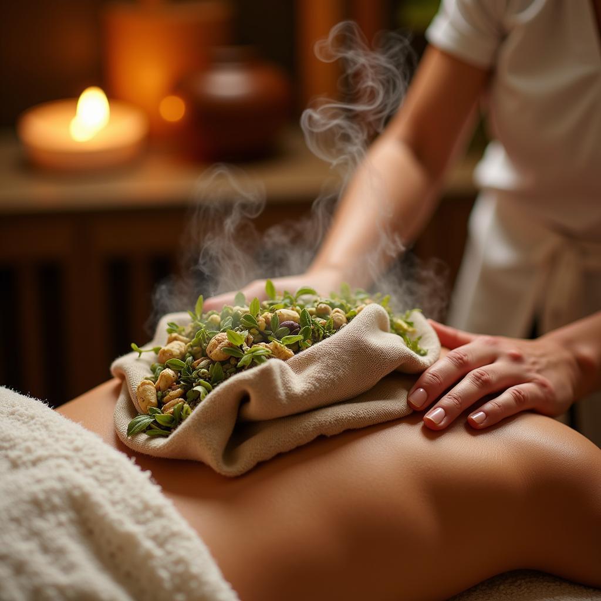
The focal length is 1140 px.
**What's the range from the camera to the lit candle at (83, 132) in m?**
1.65 meters

**So is the dark ceramic pot further from the camera than 4 meters, would you say? Answer yes or no.**
no

**What is the direct line distance between the lit candle at (83, 132) and the surface at (7, 91) in m?**
0.24 meters

**Depth reading at the surface at (133, 100) in m?**
1.78 meters

**Give me the direct distance from the dark ceramic pot at (235, 106) to the surface at (116, 158). Answer in m.**
0.19 meters

**distance camera the surface at (116, 158)
Answer in m.**
1.66 meters

**Looking at this photo, what's the depth of the surface at (516, 199) in m?**
1.21 meters

